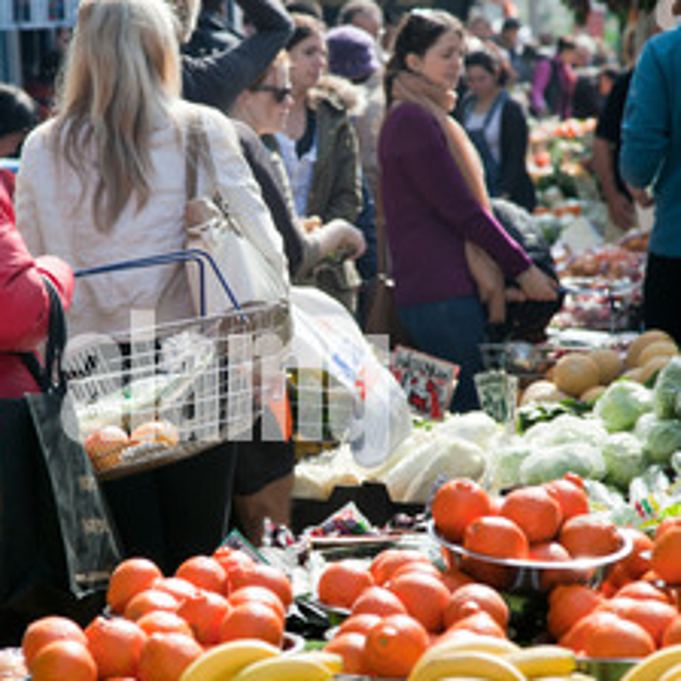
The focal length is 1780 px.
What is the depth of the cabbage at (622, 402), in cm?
526.2
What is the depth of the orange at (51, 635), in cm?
276.8
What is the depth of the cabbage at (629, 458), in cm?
493.8
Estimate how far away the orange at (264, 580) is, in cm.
312.8
